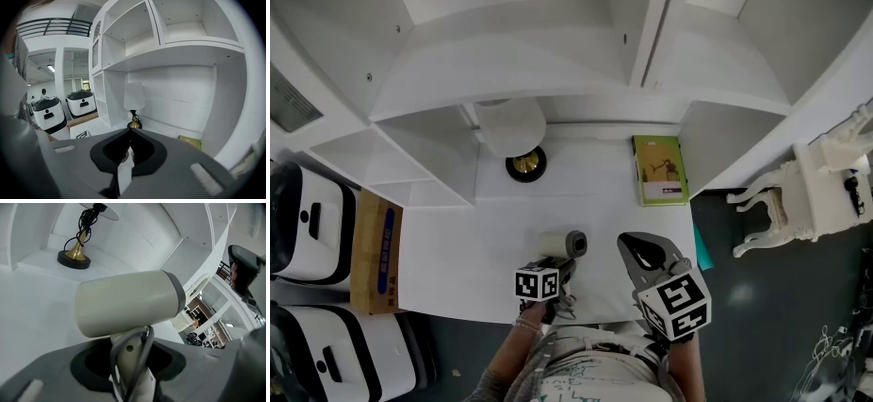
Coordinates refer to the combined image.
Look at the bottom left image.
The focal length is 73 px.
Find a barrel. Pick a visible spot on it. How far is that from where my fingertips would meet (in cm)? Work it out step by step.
Where the fingertips would meet: at (131, 335), depth ≈ 11.0 cm
Barrel: at (126, 303), depth ≈ 6.4 cm
Forward = object depth - fingertip depth = 6.4 - 11.0 = -4.6 cm
Right of the fingertips ≈ -0.8 cm
Down from the fingertips ≈ -5.2 cm
Total distance = √(forward² + right² + down²) = √((-4.6)² + (-0.8)² + (-5.2)²) = 7.0 cm
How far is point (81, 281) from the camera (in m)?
0.203
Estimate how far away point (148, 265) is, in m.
0.482
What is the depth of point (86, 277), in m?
0.213
